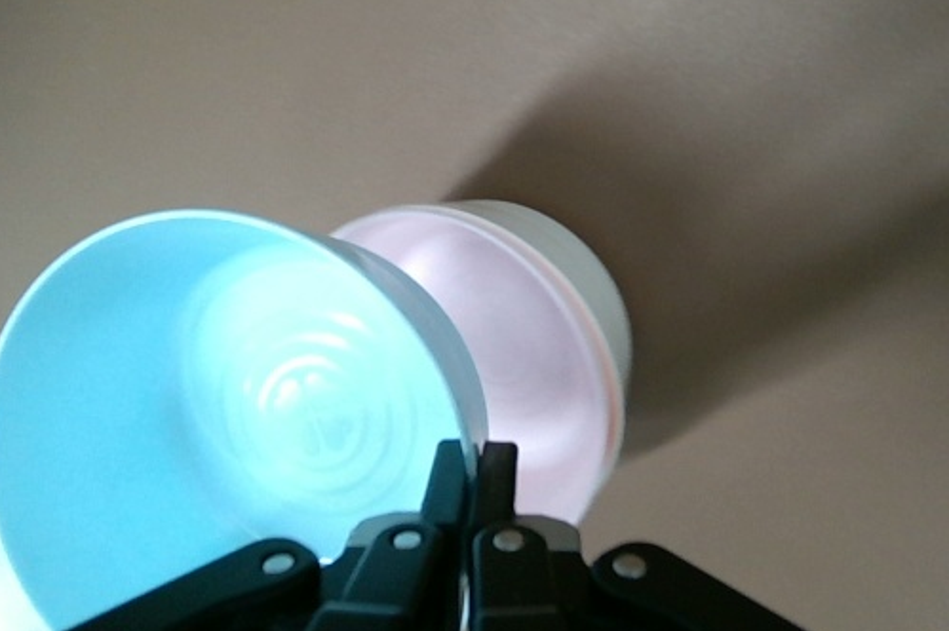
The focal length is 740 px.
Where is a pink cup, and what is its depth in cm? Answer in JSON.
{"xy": [600, 301], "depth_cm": 23.8}
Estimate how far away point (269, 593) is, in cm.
10.4
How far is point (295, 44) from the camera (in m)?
0.29
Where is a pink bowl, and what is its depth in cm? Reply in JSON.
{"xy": [535, 371], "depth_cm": 26.7}
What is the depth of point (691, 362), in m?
0.26
